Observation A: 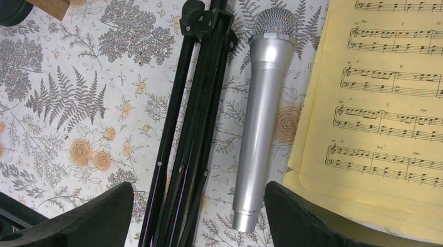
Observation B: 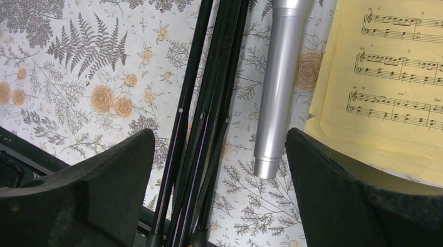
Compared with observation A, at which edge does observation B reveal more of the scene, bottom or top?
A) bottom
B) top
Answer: A
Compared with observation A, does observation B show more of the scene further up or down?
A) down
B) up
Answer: A
